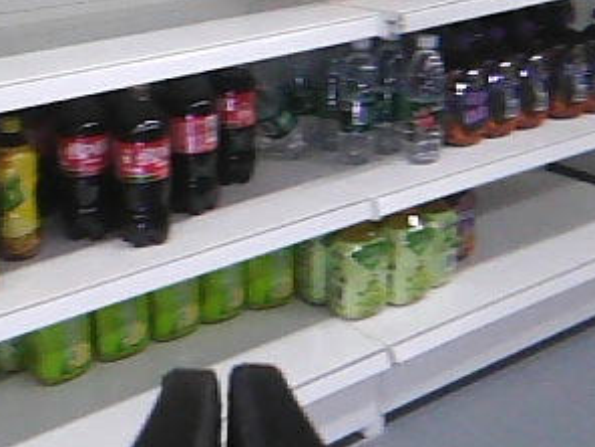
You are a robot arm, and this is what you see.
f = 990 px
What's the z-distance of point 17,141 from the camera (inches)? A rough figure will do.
around 53 inches
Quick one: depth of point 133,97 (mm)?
around 1442 millimetres
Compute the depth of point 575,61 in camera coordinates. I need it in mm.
around 1946 millimetres
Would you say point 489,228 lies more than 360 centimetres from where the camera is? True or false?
false
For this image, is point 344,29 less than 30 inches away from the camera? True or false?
false
